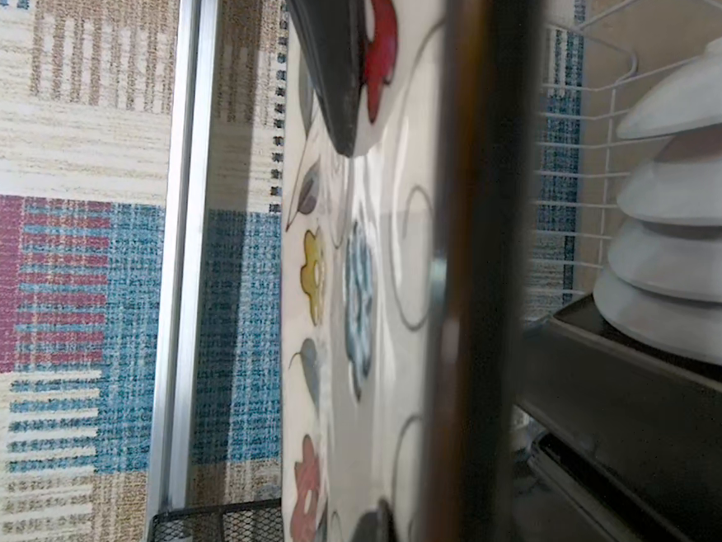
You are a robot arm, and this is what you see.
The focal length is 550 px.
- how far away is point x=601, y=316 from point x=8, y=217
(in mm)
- Around 469 millimetres.
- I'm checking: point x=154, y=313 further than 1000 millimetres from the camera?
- no
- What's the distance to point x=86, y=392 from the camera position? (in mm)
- It's roughly 515 millimetres from the lens.
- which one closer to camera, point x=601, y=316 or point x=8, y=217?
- Point x=601, y=316, it seems.
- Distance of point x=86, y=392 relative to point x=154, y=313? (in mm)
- Close to 78 millimetres.
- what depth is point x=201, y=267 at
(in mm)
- I'd estimate 476 millimetres.
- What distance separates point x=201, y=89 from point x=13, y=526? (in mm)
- The distance is about 363 millimetres.
